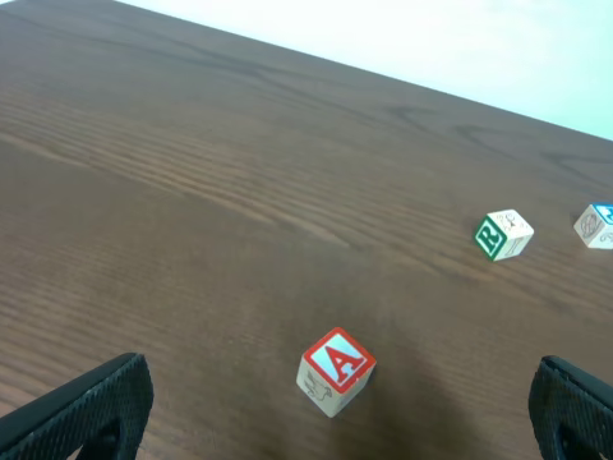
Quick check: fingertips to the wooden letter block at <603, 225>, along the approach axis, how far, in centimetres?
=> approx. 25.9 centimetres
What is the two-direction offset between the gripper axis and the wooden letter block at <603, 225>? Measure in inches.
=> 9.2 inches right; 3.3 inches down
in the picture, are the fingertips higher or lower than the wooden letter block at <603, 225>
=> lower
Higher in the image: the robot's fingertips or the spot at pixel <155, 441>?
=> the robot's fingertips
